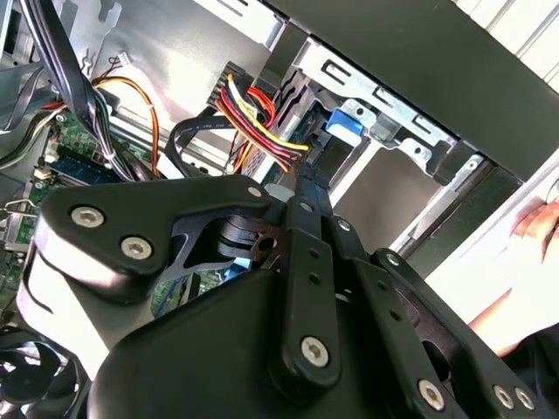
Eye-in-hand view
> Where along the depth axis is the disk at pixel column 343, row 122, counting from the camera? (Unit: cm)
15.7 cm.
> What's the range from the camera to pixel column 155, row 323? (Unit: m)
0.063 m.
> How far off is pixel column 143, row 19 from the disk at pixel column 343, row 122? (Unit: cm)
20.8 cm.
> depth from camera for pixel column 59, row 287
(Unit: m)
0.069 m.
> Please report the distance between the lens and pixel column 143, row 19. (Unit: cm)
27.0 cm.
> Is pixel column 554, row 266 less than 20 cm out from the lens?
No.
